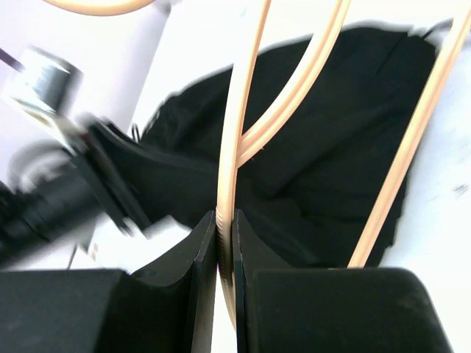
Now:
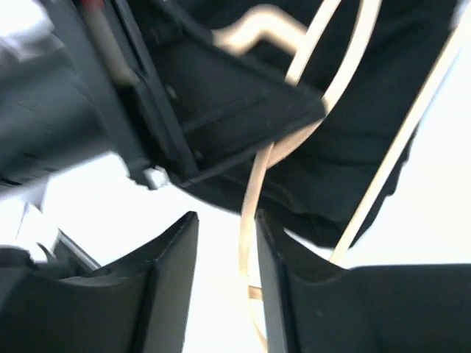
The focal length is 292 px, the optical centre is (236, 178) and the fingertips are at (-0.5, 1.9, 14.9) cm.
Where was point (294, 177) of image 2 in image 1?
[305, 233]
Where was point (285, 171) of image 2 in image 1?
[298, 229]
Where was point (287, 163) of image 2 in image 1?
[299, 222]
